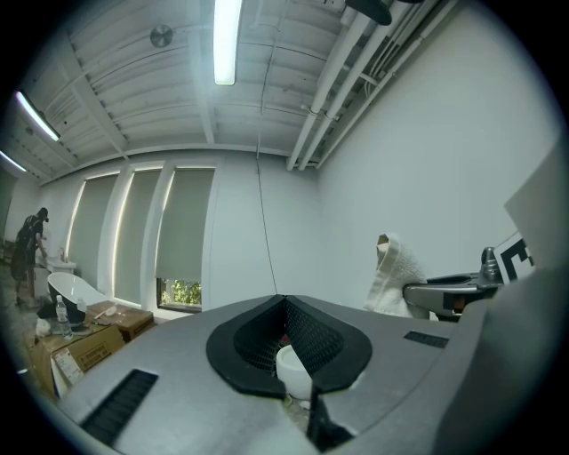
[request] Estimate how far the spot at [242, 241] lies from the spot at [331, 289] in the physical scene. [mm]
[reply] 1298
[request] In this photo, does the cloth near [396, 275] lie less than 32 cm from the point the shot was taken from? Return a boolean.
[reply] True
